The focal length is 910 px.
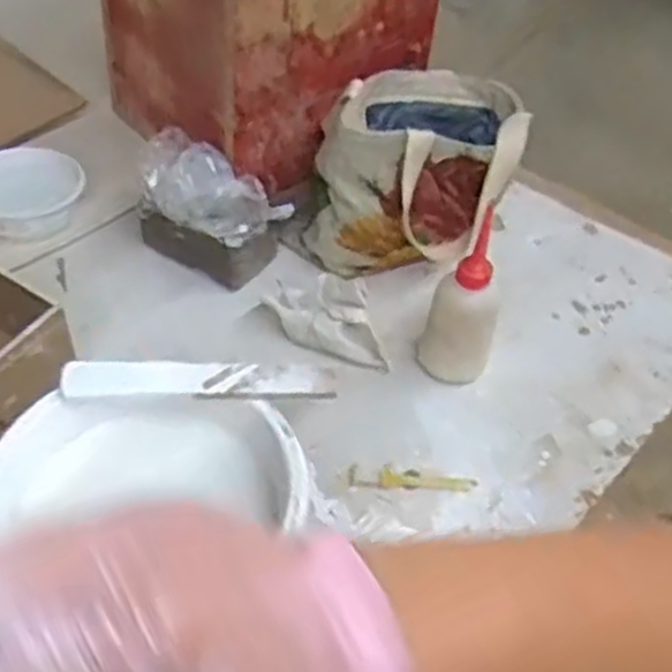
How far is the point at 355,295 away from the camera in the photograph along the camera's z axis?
0.80 meters

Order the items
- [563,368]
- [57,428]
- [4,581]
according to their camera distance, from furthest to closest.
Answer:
[563,368] > [57,428] > [4,581]

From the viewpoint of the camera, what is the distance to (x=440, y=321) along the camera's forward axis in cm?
77.5

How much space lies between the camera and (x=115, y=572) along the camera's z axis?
0.22 metres

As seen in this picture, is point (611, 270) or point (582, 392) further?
point (611, 270)

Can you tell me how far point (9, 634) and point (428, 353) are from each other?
610mm

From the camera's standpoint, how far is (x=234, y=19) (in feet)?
2.53

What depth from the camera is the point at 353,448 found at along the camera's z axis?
0.74 metres

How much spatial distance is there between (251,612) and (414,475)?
0.52 metres

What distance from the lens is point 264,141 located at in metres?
0.88

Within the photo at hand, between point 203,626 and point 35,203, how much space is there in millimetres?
723

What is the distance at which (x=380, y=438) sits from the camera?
2.485 feet

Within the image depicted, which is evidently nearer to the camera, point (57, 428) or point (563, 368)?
point (57, 428)

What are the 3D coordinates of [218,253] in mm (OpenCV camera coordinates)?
(-110, -77, 846)

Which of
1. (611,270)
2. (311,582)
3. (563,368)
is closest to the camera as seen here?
(311,582)

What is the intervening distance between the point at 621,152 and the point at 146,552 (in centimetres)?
186.0

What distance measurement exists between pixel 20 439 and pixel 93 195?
349 millimetres

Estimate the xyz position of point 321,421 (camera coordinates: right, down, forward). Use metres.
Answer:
(-0.012, 0.071, 0.749)

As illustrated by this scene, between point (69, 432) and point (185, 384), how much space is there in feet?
0.31

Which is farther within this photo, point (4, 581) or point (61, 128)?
point (61, 128)

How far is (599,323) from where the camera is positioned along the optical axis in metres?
0.87

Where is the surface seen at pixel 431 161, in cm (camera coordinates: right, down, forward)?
(8.7, -15.8, 82.8)

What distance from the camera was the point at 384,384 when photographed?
79.4 centimetres
